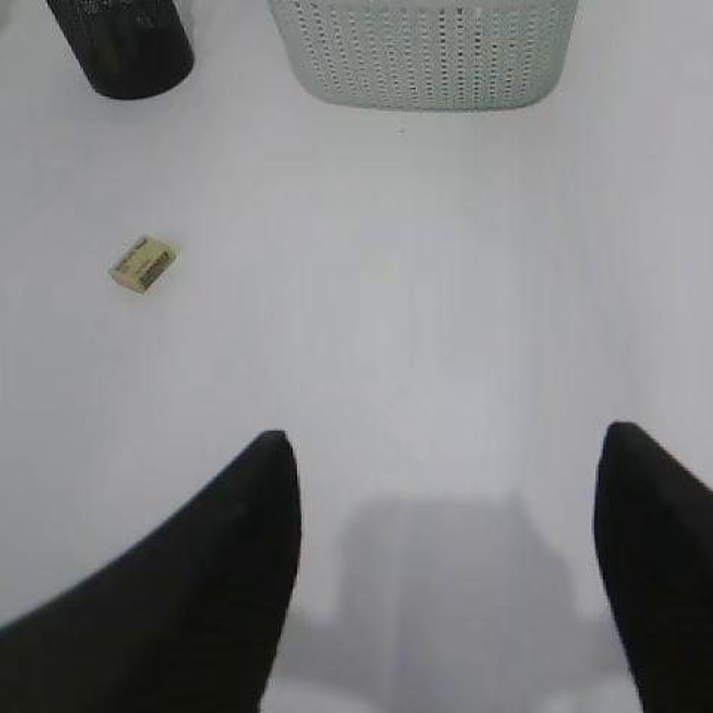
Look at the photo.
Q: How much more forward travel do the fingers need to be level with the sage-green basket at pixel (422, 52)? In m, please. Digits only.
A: 0.410
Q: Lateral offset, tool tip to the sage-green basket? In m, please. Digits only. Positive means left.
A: 0.010
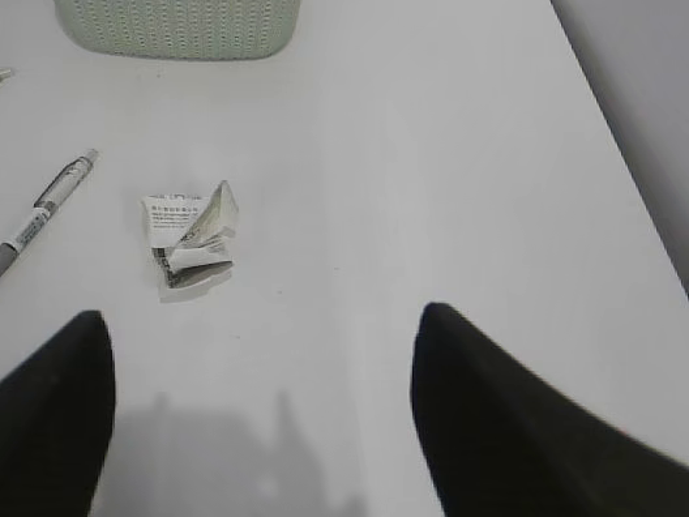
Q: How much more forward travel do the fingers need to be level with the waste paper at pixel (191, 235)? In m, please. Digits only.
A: 0.255
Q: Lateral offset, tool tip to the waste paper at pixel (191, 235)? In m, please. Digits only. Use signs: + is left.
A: 0.043
